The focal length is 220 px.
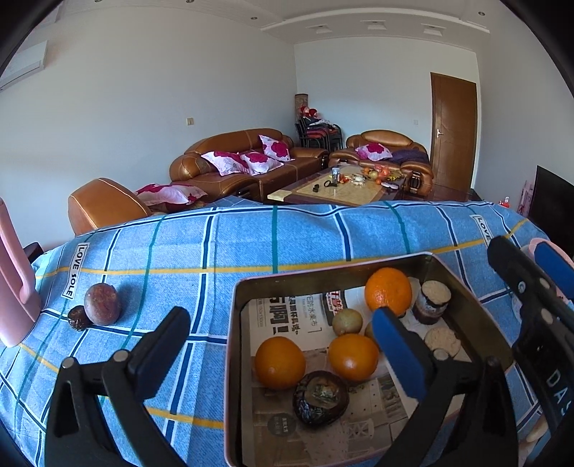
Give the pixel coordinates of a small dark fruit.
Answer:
(77, 317)

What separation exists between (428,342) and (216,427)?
16.6 cm

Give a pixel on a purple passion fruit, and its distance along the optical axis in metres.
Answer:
(102,304), 0.172 metres

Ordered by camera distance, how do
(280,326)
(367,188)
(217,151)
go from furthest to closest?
(217,151) → (367,188) → (280,326)

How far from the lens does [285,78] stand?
10.612ft

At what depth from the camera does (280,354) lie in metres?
0.14

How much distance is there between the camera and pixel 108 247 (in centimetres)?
24.8

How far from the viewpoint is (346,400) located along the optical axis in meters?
0.11

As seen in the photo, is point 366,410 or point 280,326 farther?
point 280,326

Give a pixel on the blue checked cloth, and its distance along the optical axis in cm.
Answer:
(215, 251), 24.0 cm

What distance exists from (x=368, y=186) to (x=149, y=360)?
1705 millimetres

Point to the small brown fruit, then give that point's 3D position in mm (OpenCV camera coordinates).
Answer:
(347, 321), at (53, 61, 163)

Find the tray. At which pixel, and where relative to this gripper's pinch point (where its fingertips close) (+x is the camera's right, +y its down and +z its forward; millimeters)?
(232, 345), offset (-32, 31, 3)

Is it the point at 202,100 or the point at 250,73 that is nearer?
the point at 202,100

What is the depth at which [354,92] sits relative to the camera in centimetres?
314.0

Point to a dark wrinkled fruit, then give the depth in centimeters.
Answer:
(320, 398), 11.0 centimeters

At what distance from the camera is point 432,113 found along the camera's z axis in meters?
2.60

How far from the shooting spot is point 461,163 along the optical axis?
272.4 cm

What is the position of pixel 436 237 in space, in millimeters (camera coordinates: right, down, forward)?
(197, -11, 227)

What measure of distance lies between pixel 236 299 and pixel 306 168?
2.76 m

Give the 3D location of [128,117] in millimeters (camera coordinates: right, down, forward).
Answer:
(-1533, -1288, 1527)

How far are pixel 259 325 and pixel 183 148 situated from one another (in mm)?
2607

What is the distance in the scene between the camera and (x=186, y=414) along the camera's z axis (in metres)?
0.12
